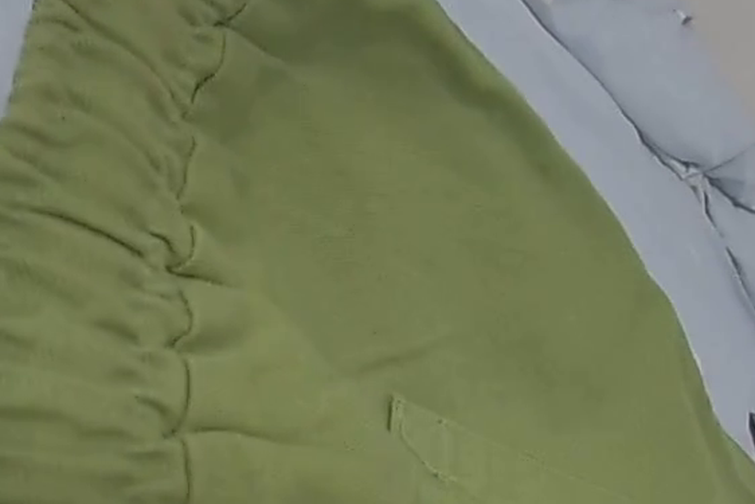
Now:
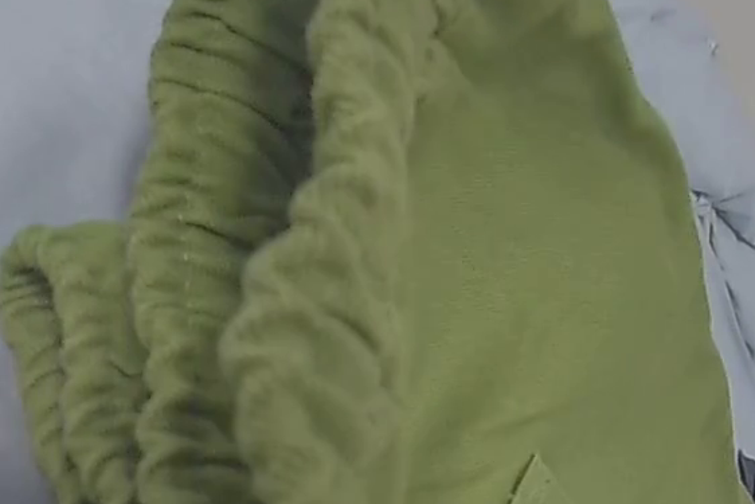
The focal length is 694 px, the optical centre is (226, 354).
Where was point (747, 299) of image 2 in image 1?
[751, 263]
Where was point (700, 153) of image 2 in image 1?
[676, 121]
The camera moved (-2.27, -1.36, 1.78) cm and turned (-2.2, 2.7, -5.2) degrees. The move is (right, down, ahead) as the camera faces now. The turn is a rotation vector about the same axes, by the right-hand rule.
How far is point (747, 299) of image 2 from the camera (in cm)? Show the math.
Match in image 1: (751, 263)
Lens distortion: too large to triangulate
Estimated depth ≈ 68.0 cm
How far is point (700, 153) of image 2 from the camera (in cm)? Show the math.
Match in image 1: (676, 121)
Lens distortion: too large to triangulate
Estimated depth ≈ 55.6 cm
